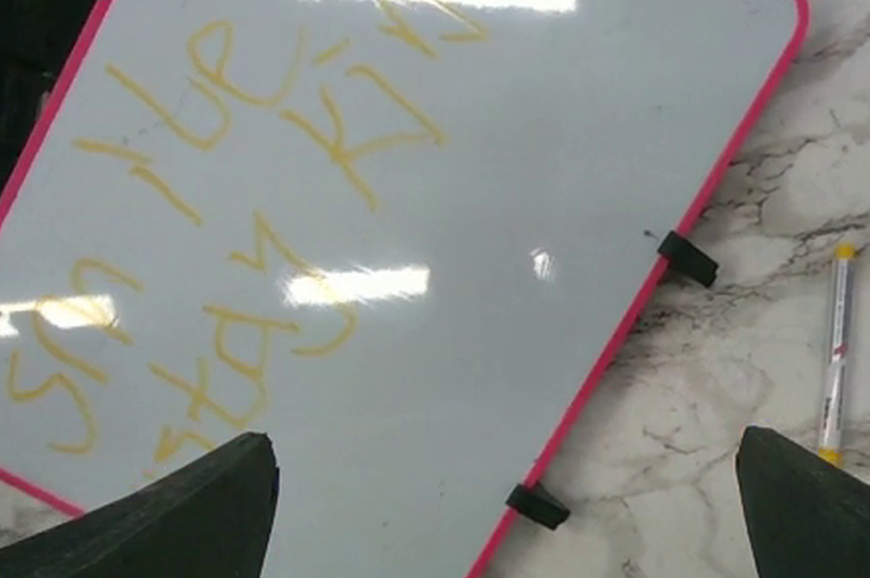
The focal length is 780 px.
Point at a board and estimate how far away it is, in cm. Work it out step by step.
Location: (381, 125)
Edge pixels: (76, 50), (623, 333)
Size in pixels = √((623 - 76)² + (333 - 50)²) = 616 px
Physical size ≈ 29.9 cm
Depth = focal length × physical size / size in pixels = 780 × 29.9 / 616 = 37.9 cm
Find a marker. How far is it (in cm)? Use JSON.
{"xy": [843, 258], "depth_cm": 38.5}
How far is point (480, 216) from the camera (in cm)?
38.7
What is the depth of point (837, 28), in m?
0.40
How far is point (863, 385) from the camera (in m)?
0.38
